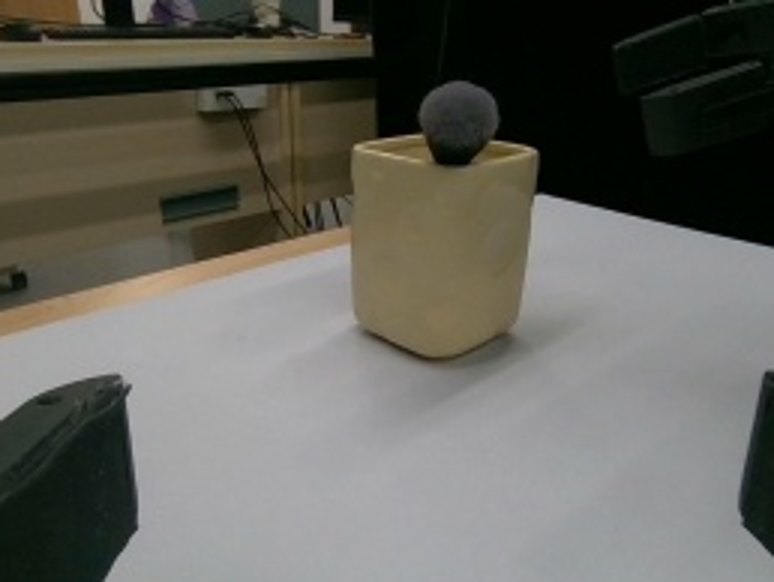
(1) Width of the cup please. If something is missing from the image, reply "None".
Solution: 3.9 inches.
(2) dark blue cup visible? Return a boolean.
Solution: False
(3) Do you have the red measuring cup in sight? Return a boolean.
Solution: False
